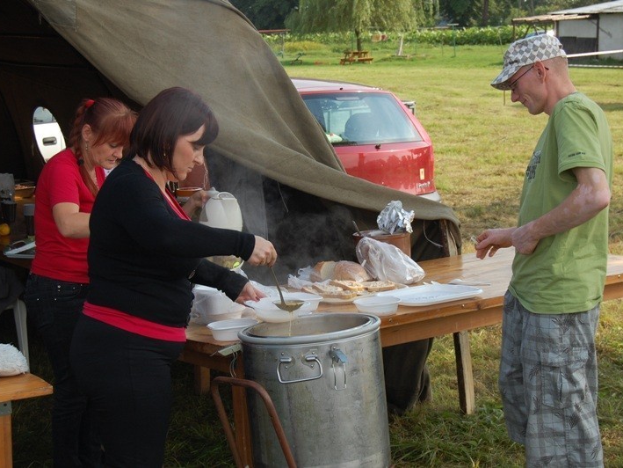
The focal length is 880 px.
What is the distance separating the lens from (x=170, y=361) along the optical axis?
2.60 metres

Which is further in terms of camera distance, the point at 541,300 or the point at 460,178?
the point at 460,178

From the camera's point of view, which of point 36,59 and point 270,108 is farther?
point 36,59

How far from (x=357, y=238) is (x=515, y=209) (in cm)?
633

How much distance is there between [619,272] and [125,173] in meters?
2.27

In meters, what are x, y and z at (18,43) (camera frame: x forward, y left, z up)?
(5.88, 1.95, 1.27)

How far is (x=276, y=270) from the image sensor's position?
435 cm

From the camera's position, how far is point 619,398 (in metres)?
4.69

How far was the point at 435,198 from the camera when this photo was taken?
7644mm

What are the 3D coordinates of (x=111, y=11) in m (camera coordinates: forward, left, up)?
(3.55, 0.81, 0.89)

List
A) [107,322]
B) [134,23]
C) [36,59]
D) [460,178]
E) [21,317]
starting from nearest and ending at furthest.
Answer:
[107,322]
[134,23]
[21,317]
[36,59]
[460,178]

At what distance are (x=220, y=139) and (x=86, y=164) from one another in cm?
58

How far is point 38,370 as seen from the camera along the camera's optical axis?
5453 mm

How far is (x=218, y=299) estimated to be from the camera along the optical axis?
3230 mm

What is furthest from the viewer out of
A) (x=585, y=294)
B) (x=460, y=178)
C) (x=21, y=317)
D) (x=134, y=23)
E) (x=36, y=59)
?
(x=460, y=178)

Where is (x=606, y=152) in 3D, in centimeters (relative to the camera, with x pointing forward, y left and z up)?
(296, -100, 28)

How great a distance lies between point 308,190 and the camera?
3.84 meters

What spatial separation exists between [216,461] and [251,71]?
1.82 metres

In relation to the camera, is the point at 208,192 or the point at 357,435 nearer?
the point at 357,435

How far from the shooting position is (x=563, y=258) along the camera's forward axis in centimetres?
300

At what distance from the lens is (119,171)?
8.06ft

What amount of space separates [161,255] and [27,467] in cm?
216

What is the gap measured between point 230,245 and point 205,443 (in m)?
2.18
